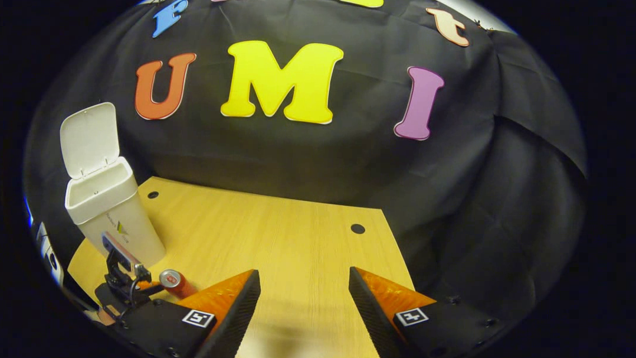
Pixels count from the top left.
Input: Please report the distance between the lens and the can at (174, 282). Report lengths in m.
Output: Around 0.234 m.
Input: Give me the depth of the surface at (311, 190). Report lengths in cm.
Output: I'd estimate 71.3 cm.
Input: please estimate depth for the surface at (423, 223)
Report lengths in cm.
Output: 78.2 cm or so.
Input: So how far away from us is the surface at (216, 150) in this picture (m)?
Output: 0.600 m, roughly.
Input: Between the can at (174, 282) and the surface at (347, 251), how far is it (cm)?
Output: I'd say 49.2 cm.
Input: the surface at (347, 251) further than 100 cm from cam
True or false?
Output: False
